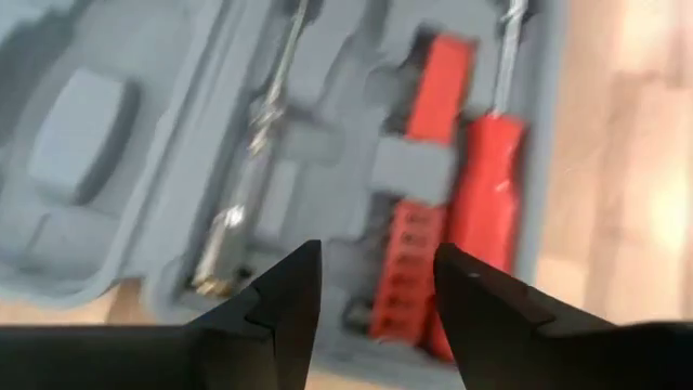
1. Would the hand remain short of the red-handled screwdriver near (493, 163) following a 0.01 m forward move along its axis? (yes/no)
Yes
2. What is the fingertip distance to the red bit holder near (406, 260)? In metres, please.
0.020 m
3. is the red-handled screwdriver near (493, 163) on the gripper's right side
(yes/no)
Yes
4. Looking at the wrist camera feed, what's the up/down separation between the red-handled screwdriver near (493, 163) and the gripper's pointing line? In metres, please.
Up by 0.023 m
